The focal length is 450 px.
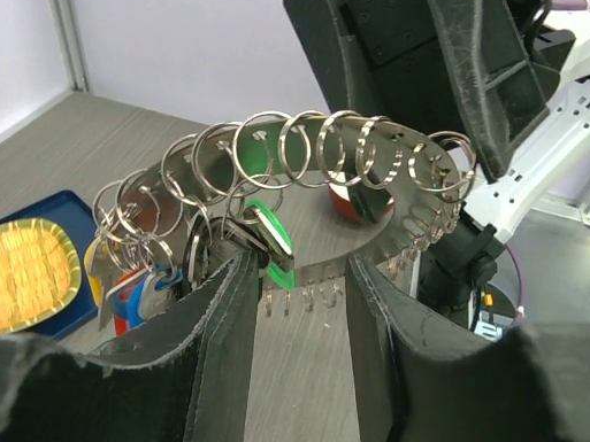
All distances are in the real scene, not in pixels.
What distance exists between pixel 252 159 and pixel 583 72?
0.368 metres

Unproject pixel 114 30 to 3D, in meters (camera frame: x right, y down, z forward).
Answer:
(-0.340, -0.360, 0.844)

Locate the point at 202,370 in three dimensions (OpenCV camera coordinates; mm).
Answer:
(-15, 24, 73)

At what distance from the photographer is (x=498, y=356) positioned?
0.129ft

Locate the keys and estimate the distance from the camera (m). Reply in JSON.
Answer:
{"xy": [143, 272], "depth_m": 0.154}

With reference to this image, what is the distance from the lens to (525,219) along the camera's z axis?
76.1 cm

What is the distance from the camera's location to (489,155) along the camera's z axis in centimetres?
13.5

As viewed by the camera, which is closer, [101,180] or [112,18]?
[101,180]

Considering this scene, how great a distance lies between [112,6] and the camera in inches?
31.95

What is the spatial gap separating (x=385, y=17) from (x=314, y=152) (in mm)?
106

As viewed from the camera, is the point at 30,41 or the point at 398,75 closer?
the point at 398,75

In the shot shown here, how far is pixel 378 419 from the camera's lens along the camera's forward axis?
0.086m

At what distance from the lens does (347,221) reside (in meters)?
0.714

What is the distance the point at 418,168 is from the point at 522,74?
0.079 meters

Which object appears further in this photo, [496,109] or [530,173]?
[530,173]

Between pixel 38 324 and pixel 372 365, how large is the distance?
21.40 inches

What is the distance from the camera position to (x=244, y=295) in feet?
0.385

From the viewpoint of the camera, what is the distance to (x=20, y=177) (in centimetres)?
70.8
